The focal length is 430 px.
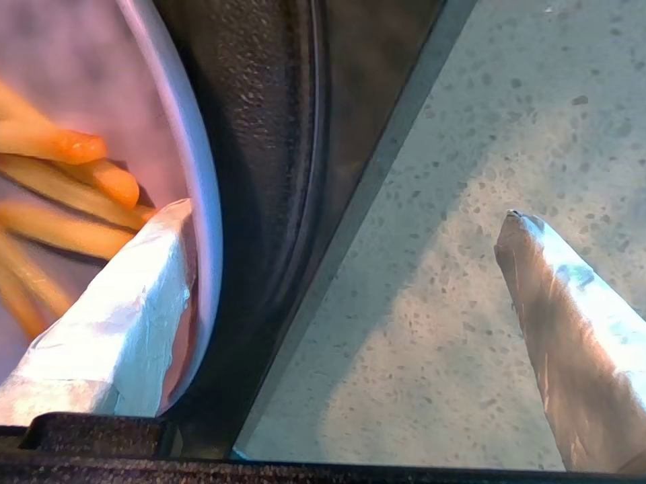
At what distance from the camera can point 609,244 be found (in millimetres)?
145

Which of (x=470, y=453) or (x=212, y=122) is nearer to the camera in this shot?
(x=212, y=122)

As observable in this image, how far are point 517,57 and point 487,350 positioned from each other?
10.8cm

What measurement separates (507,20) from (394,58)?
0.191 feet

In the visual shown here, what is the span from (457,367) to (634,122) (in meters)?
0.11

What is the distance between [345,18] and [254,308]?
0.09 m

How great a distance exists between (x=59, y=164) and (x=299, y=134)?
0.258 feet

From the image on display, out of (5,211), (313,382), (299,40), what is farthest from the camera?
(313,382)

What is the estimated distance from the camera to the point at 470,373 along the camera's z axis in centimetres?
18.0

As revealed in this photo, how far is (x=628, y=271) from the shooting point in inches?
5.71

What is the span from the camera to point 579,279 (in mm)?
92

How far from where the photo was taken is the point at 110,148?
128 mm

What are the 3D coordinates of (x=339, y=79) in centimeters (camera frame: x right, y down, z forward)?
(0.4, -3.9, 10.4)

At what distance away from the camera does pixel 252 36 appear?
0.11m

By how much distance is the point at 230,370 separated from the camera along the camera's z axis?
15.8cm

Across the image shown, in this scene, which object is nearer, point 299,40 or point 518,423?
point 299,40

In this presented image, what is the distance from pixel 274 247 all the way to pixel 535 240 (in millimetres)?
70

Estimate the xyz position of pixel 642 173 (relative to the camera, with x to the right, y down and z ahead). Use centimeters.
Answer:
(9.8, -2.1, 13.4)

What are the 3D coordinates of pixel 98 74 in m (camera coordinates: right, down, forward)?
(-0.065, -0.048, 0.121)

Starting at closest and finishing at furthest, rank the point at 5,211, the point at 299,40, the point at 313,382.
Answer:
the point at 299,40
the point at 5,211
the point at 313,382

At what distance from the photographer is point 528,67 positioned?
135 mm

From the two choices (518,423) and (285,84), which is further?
(518,423)

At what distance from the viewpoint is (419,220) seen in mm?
167
